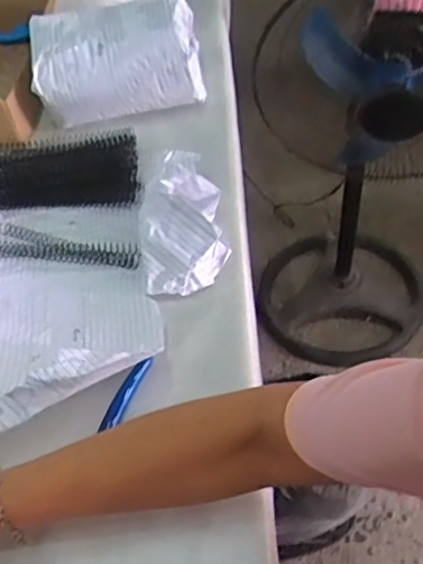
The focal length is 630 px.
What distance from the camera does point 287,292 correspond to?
163.2 centimetres

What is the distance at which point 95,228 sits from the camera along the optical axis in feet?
2.125

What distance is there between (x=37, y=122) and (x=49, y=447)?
1.335ft

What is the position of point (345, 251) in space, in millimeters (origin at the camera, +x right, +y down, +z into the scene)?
(317, -71, 1514)

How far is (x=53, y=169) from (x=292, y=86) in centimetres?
53.1

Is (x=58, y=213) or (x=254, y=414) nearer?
(x=254, y=414)

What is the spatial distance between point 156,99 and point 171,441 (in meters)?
0.449

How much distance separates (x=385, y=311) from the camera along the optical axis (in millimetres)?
1362

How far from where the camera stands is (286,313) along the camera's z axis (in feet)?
4.697

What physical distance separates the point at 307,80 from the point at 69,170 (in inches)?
21.36

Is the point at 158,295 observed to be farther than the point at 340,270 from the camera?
No

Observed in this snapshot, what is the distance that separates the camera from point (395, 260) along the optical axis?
5.042 ft

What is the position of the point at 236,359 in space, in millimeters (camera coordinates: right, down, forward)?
(21, 67, 542)

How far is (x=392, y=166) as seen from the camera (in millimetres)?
998

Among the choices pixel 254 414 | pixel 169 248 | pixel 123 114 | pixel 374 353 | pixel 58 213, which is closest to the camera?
pixel 254 414

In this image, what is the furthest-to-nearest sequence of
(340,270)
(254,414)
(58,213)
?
1. (340,270)
2. (58,213)
3. (254,414)

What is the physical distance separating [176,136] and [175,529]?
0.457 m

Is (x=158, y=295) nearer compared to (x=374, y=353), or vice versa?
(x=158, y=295)

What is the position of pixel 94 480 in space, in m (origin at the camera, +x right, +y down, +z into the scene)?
(-0.076, 0.129, 0.405)

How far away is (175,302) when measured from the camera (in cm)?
57.4

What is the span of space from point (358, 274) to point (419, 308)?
155mm

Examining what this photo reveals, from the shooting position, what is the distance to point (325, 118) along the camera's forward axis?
1084 millimetres

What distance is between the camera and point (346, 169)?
1.083 meters
